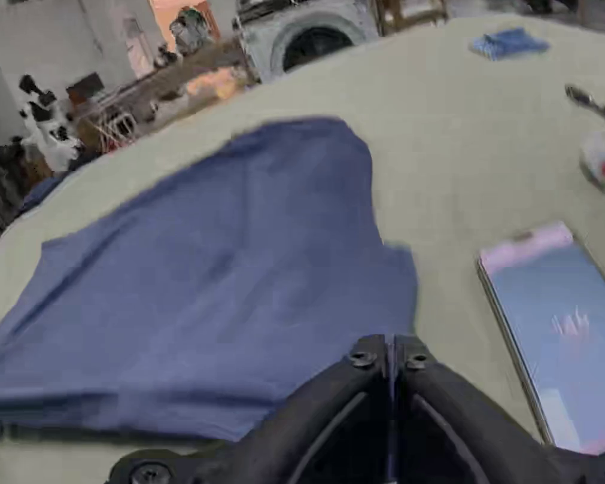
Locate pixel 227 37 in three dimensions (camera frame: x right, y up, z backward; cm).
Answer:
(-42.3, 97.9, -148.3)

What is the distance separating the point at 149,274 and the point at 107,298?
7.1cm

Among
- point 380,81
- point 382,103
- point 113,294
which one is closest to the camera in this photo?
point 113,294

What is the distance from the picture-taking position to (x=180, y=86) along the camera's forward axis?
5.480ft

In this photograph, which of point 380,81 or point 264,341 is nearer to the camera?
point 264,341

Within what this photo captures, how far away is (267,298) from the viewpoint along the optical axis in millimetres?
269

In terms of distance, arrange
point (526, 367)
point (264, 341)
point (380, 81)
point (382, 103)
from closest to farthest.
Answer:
point (526, 367)
point (264, 341)
point (382, 103)
point (380, 81)

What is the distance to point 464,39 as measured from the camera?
2.106ft

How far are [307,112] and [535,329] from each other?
0.540 m

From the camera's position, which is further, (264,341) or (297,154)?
(297,154)

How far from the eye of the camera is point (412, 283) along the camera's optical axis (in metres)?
0.229

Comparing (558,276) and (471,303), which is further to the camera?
(471,303)

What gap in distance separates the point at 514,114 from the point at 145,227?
51.1 centimetres

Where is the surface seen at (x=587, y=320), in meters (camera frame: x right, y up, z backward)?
(0.153, -0.052, -0.141)

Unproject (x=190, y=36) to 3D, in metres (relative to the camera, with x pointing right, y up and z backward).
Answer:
(-0.667, 1.057, -1.581)

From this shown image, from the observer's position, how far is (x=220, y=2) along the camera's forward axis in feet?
17.084

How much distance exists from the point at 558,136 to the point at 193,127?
0.885m

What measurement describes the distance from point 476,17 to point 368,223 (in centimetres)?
98.3

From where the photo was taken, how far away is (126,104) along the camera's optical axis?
1704 millimetres

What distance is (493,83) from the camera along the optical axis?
407mm

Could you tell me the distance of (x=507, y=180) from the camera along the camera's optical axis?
25.9 cm

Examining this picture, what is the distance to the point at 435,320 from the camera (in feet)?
0.670

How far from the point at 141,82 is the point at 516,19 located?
5.877ft
